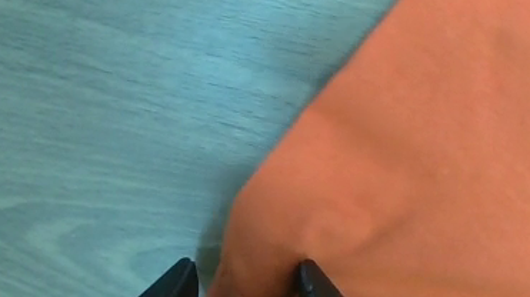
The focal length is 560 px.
Q1. Could you estimate how far the pinched orange cloth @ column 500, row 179 is from the fingertips of the gripper? Reply in plain English.
A1. From the end effector fingertips to the pinched orange cloth it is 0.07m.

